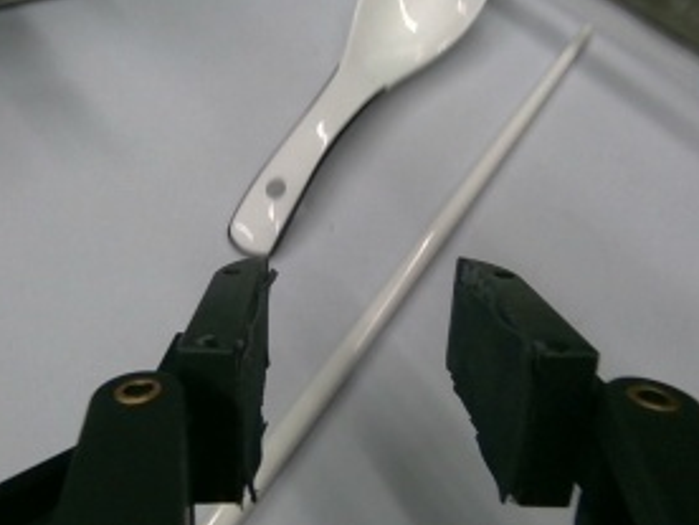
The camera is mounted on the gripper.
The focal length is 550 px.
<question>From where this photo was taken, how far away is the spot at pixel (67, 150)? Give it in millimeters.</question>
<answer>Approx. 183 mm.</answer>
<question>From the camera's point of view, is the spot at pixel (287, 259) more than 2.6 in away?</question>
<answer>Yes.</answer>
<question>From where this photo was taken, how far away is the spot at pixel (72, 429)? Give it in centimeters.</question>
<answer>Approx. 14.2 cm.</answer>
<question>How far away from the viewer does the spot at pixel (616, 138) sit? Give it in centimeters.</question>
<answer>Approx. 17.8 cm.</answer>
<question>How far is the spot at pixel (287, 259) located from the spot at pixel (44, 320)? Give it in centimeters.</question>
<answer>Approx. 7.4 cm.</answer>
